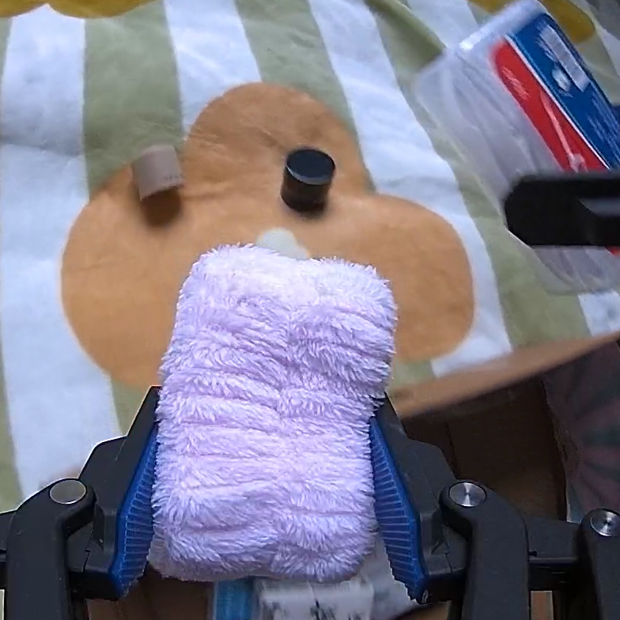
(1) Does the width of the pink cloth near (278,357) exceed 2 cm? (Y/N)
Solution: Y
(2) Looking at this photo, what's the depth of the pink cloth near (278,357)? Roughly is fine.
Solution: ~11 cm
